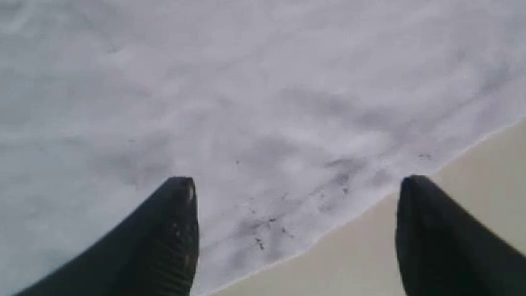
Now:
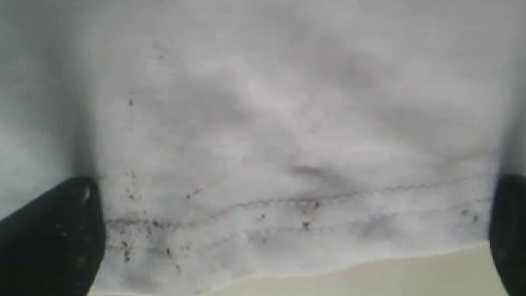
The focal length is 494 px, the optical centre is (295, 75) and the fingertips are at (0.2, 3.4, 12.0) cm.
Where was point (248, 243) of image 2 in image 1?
[320, 213]
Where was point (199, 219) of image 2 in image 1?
[292, 208]
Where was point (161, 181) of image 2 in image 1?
[266, 196]
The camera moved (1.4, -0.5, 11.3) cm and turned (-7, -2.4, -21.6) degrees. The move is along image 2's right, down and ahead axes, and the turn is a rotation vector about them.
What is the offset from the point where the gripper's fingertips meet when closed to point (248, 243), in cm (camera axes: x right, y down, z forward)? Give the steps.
Same point in image 1: (320, 213)
Lens distortion: small
Corrected for the turn = (320, 213) rotated by (7, 2.4, 21.6) degrees = (299, 155)
Disparity in y = 155 − 243 = -88 px
Pixels from centre = 155 − 75 = 80 px
Depth = (focal length × move down − pixels from centre × move ahead) / disparity = (494 × (-0.5) − 80 × 11.3) / (-88) = (-247 − 904) / (-88) = -1151 / (-88) = 13.1 cm
Right of the camera = (x − centre x) × depth / focal length = (248 − 295) × 13.1 / 494 = -1.2 cm
Down from the camera = (y − centre y) × depth / focal length = (243 − 75) × 13.1 / 494 = 4.5 cm
Offset = (right, down, depth) − fingertips = (-1.2, 4.5, 13.1) − (0.2, 3.4, 12.0) = (-1.4, 1.1, 1.1) cm
Would the fingertips close on that exact spot? maybe
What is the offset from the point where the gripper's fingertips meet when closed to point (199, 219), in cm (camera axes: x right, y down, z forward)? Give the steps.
Same point in image 1: (292, 208)
Lens distortion: small
Corrected for the turn = (292, 208) rotated by (7, 2.4, 21.6) degrees = (276, 140)
Disparity in y = 140 − 219 = -79 px
Pixels from centre = 140 − 75 = 65 px
Depth = (focal length × move down − pixels from centre × move ahead) / disparity = (494 × (-0.5) − 65 × 11.3) / (-79) = (-247 − 734.5) / (-79) = -981.5 / (-79) = 12.4 cm
Right of the camera = (x − centre x) × depth / focal length = (199 − 295) × 12.4 / 494 = -2.4 cm
Down from the camera = (y − centre y) × depth / focal length = (219 − 75) × 12.4 / 494 = 3.6 cm
Offset = (right, down, depth) − fingertips = (-2.4, 3.6, 12.4) − (0.2, 3.4, 12.0) = (-2.6, 0.2, 0.4) cm
Would the fingertips close on that exact spot? maybe
